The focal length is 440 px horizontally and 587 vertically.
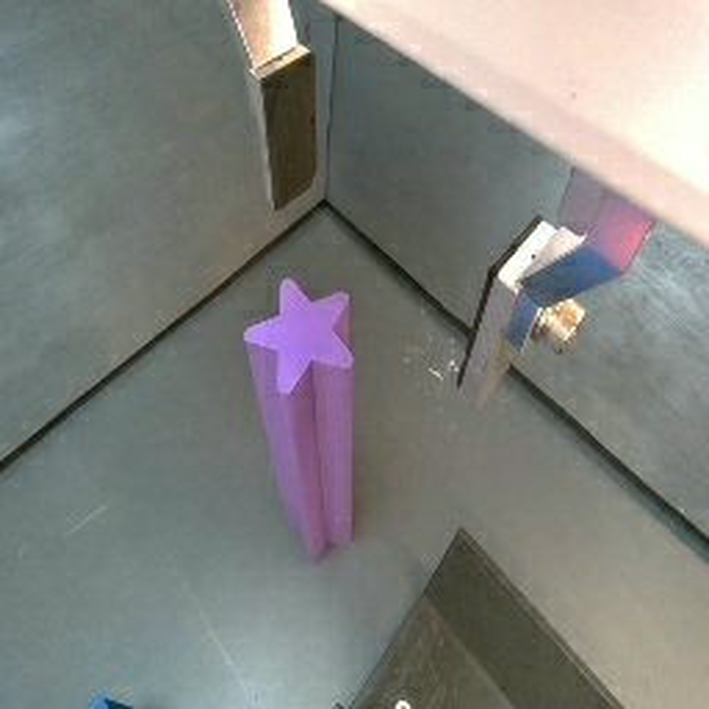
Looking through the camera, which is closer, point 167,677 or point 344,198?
point 167,677

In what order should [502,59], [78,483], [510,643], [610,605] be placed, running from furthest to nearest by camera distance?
1. [78,483]
2. [610,605]
3. [510,643]
4. [502,59]

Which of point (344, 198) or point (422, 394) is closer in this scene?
point (422, 394)

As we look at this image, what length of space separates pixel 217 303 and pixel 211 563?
170 mm

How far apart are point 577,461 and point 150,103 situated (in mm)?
382

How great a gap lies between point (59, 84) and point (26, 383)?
0.534 ft

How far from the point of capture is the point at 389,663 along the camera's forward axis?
0.244 metres

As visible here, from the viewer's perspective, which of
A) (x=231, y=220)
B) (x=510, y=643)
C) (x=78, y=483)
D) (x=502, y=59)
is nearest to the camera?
(x=502, y=59)

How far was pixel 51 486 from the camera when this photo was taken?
0.299 metres

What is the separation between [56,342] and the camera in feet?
1.031

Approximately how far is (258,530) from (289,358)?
0.153 metres

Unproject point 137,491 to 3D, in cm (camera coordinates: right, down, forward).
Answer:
(-14.4, 6.9, 29.8)

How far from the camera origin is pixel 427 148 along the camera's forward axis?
0.361m

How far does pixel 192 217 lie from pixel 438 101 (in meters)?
0.215

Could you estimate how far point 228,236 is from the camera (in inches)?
15.00

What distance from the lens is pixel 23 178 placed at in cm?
30.0

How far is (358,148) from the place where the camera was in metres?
0.402

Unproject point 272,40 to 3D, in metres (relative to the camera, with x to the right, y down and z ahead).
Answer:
(-0.021, -0.067, 0.121)

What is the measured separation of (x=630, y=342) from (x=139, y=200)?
0.369m

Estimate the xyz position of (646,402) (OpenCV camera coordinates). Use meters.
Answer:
(0.202, 0.023, 0.289)

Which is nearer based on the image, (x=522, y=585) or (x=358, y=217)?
(x=522, y=585)

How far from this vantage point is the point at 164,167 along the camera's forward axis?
1.143 feet

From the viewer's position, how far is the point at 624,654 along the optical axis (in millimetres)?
252
